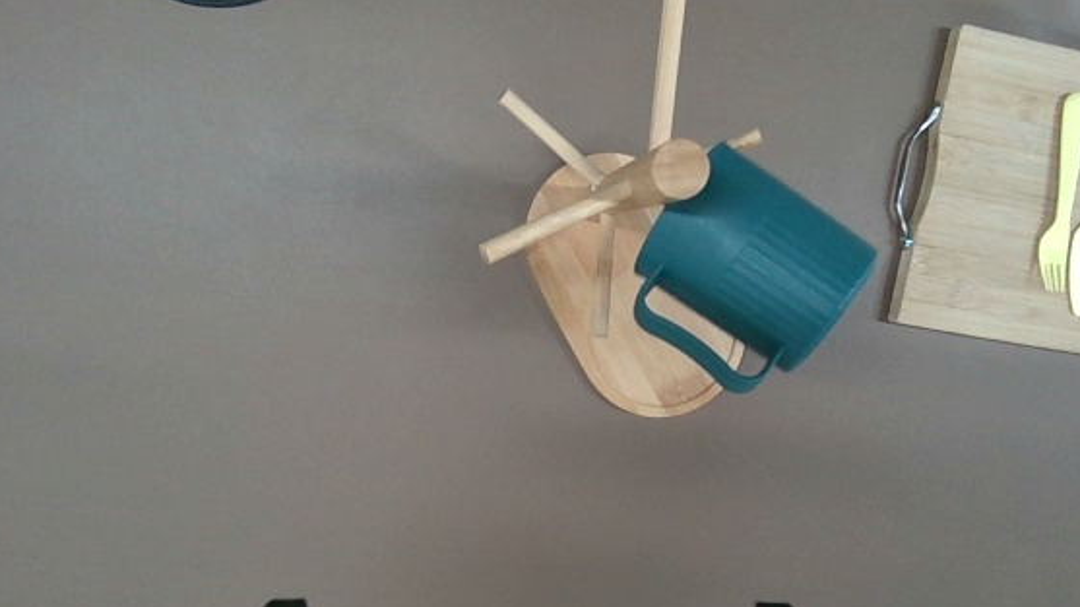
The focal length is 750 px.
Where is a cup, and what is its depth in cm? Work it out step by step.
Location: (747, 253)
Edge pixels: (660, 216), (824, 336)
Size in pixels = sqrt((824 - 660)^2 + (336 - 216)^2) = 203 px
Actual size ≈ 9.7 cm
Distance = focal length * actual size / size in pixels = 750 * 9.7 / 203 = 35.8 cm
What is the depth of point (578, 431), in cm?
61.4
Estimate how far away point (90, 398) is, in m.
0.56
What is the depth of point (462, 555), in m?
0.62
